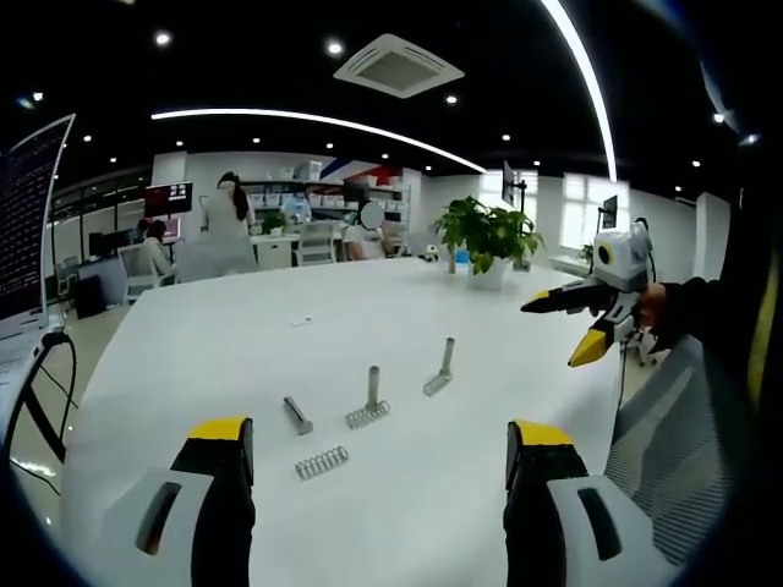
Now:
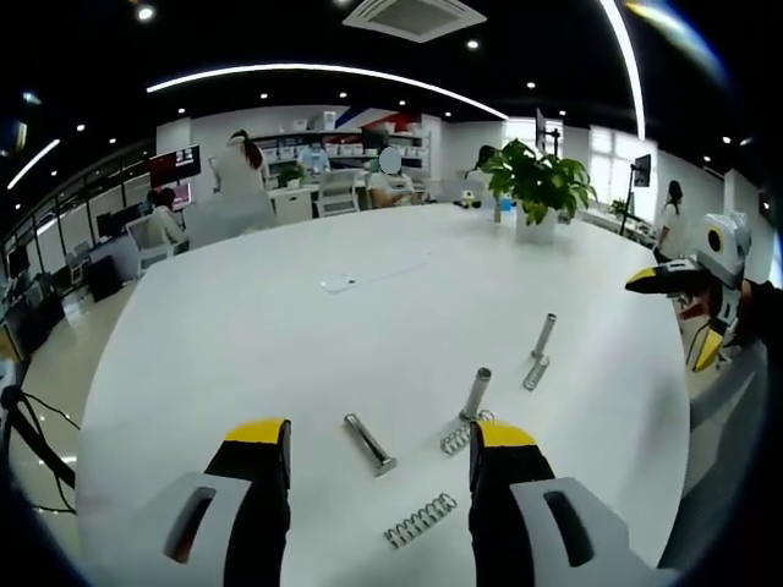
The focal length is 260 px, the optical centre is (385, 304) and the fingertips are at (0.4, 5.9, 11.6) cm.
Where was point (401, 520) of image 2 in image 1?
[308, 457]
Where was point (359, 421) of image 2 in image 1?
[293, 401]
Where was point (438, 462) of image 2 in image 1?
[343, 432]
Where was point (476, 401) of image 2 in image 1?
[374, 394]
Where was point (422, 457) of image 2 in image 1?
[333, 428]
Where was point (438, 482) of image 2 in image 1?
[340, 442]
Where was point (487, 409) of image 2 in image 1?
[384, 400]
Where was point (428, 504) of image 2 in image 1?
[329, 451]
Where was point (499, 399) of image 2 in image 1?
[401, 399]
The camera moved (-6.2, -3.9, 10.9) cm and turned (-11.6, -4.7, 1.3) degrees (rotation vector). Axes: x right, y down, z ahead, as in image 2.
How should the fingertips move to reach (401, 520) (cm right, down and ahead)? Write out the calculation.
Match in image 1: (308, 457)
Lens distortion: too large to triangulate
Estimated depth ≈ 13.1 cm
Right of the camera ≈ 1.1 cm
Down from the camera ≈ 14.7 cm
Offset = (right, down, depth) - fingertips = (1.1, 14.7, 13.1) - (0.4, 5.9, 11.6) = (0.7, 8.8, 1.5) cm
Between the fingers? no
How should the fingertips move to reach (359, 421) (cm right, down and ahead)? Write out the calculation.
Match in image 1: (293, 401)
Lens distortion: small
Corrected for the turn = (293, 401) rotated by (11.6, 4.7, -1.3) degrees = (322, 345)
Shift in y = 345 - 421 = -76 px
Pixels from centre = 345 - 304 = 41 px
Depth = (focal length * move down - pixels from centre * move ahead) / shift = (260 * (-3.9) - 41 * 10.9) / (-76) = (-1014 - 446.9) / (-76) = -1460.9 / (-76) = 19.2 cm
Right of the camera ≈ -2.1 cm
Down from the camera ≈ 9.3 cm
Offset = (right, down, depth) - fingertips = (-2.1, 9.3, 19.2) - (0.4, 5.9, 11.6) = (-2.5, 3.4, 7.6) cm
Between the fingers? no
